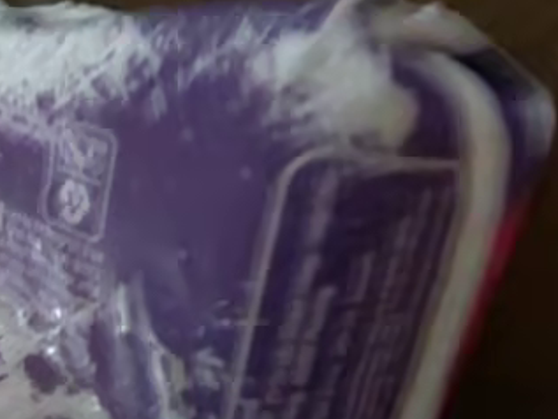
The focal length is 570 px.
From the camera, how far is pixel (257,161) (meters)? 0.052 meters
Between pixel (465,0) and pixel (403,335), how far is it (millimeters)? 52 millimeters
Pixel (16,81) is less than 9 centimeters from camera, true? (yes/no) yes
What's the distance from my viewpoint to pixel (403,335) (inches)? 2.3 inches
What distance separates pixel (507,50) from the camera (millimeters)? 85 millimeters
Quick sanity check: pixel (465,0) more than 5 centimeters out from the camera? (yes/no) yes
